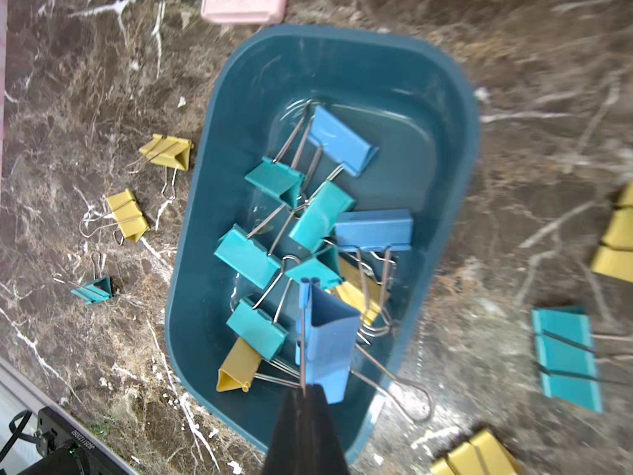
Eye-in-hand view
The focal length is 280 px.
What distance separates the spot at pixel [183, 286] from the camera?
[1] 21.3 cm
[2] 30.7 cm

[1]

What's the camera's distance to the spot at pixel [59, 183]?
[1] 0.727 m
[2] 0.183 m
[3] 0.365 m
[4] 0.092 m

[3]

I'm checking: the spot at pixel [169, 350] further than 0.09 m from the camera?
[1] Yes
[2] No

[1]

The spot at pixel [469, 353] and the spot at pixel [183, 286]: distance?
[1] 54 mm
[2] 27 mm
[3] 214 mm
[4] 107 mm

[3]

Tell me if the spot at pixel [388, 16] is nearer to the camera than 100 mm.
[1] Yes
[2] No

[2]

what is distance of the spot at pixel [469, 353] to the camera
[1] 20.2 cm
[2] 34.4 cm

[1]

